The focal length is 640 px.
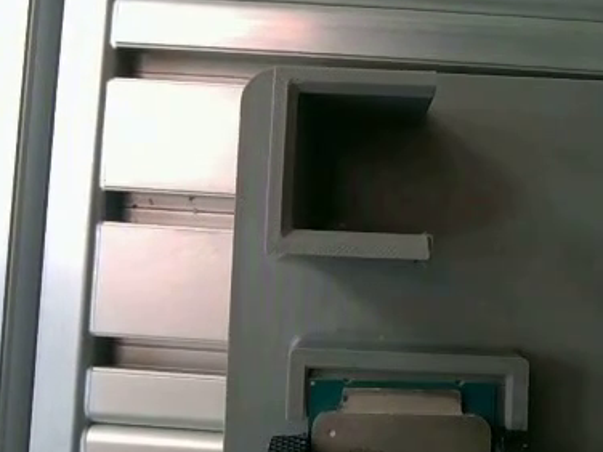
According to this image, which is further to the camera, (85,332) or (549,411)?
(85,332)

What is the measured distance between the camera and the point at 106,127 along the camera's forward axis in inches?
7.09

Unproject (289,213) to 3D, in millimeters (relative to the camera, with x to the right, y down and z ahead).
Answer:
(-2, -3, 132)

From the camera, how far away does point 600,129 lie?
16.0cm

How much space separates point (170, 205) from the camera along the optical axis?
0.600ft

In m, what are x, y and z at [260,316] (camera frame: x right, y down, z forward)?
(-0.010, 0.023, 0.168)

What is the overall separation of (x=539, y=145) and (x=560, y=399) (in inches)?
2.62

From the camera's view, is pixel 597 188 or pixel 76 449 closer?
pixel 597 188

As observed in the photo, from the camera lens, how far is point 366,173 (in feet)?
0.54

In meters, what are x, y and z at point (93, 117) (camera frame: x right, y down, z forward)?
(-0.057, -0.030, 0.180)

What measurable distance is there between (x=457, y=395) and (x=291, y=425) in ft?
0.13

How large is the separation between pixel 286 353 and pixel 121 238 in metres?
0.06

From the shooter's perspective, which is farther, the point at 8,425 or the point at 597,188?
the point at 8,425

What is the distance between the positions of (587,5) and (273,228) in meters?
0.11

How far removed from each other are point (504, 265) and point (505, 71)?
0.05m

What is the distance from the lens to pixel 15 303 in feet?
0.61

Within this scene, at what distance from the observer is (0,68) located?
0.18 m

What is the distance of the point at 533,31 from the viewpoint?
16.8 cm

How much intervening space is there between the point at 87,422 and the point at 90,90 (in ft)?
0.30

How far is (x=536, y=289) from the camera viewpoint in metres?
0.16

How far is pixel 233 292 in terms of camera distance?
169mm
